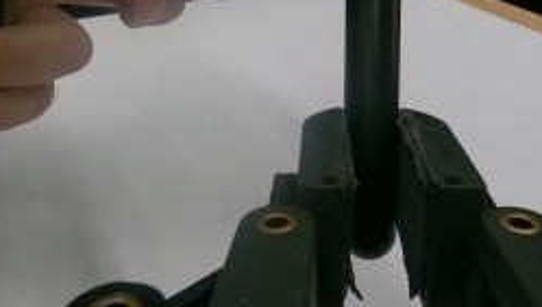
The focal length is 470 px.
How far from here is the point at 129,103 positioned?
31.9 centimetres

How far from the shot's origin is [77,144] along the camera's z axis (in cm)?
28.4

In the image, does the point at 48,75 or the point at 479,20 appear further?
the point at 479,20

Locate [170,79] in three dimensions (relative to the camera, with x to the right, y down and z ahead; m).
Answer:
(-0.070, -0.053, 0.345)

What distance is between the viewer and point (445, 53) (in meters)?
0.37

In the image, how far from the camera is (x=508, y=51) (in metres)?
0.38

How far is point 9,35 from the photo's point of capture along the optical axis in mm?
148

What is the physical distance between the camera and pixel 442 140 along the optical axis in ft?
0.27

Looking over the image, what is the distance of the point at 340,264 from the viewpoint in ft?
0.24

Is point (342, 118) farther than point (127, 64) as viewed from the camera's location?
No

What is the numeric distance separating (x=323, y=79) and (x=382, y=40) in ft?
0.85

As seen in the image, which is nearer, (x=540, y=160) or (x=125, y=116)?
(x=540, y=160)

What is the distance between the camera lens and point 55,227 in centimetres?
23.3

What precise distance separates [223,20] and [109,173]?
0.708 ft

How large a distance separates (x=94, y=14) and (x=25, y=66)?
0.32m

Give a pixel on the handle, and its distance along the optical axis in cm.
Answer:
[371,35], 8.2 cm

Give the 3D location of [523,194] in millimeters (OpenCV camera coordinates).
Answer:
(134, 22, 237)

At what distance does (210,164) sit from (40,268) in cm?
9.2
